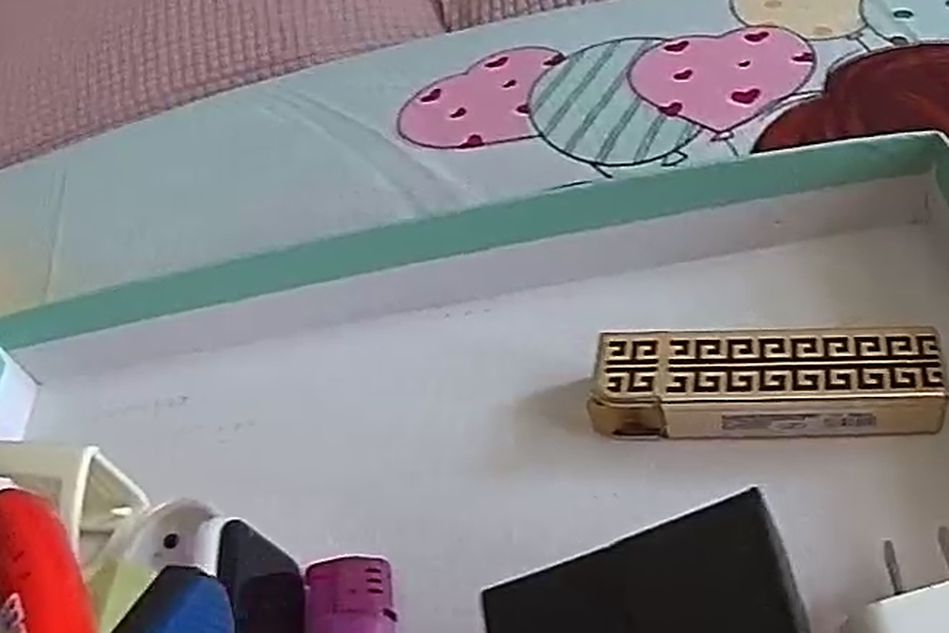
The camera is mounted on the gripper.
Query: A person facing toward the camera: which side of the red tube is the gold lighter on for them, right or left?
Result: left
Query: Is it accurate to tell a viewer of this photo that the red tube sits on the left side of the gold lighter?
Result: yes
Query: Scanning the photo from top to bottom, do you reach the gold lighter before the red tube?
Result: yes
